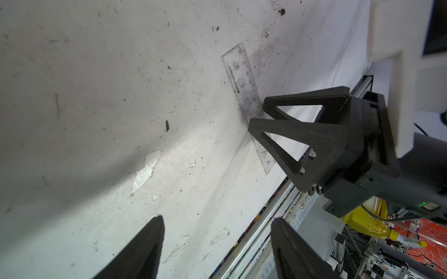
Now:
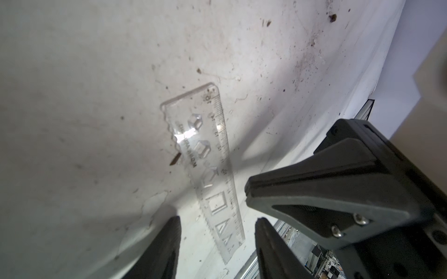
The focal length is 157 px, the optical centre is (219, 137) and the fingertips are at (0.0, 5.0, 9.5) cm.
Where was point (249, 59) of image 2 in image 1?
[207, 55]
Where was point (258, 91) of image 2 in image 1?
[221, 77]
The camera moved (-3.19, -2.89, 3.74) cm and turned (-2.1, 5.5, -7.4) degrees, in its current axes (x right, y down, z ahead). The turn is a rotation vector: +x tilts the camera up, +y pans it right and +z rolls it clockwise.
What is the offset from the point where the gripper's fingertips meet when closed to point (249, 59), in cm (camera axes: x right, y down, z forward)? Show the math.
Same point in image 1: (207, 55)
Lens distortion: small
With the camera's turn undone = (207, 55) rotated by (2.1, -5.5, 7.4) degrees = (203, 45)
Disparity in x = 203 - 249 = -46 px
Pixels from centre = 203 - 219 = -16 px
Depth = (focal length × move right - pixels from centre × move ahead) / disparity = (157 × (-3.19) - (-16) × 3.74) / (-46) = (-500.83 - (-59.84)) / (-46) = -440.99 / (-46) = 9.6 cm
Right of the camera ≈ 1.8 cm
Down from the camera ≈ -4.5 cm
From the fingertips = (right, down, depth) - fingertips = (1.8, -4.5, 9.6) - (0.0, 5.0, 9.5) = (1.8, -9.5, 0.1) cm
Between the fingers? no
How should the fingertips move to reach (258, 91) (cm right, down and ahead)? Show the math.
Same point in image 1: (221, 77)
Lens distortion: small
With the camera's turn undone = (221, 77) rotated by (2.1, -5.5, 7.4) degrees = (214, 70)
Disparity in x = 214 - 258 = -44 px
Pixels from centre = 214 - 219 = -5 px
Depth = (focal length × move right - pixels from centre × move ahead) / disparity = (157 × (-3.19) - (-5) × 3.74) / (-44) = (-500.83 - (-18.7)) / (-44) = -482.13 / (-44) = 11.0 cm
Right of the camera ≈ 2.7 cm
Down from the camera ≈ -3.0 cm
From the fingertips = (right, down, depth) - fingertips = (2.7, -3.0, 11.0) - (0.0, 5.0, 9.5) = (2.7, -8.0, 1.5) cm
Between the fingers? no
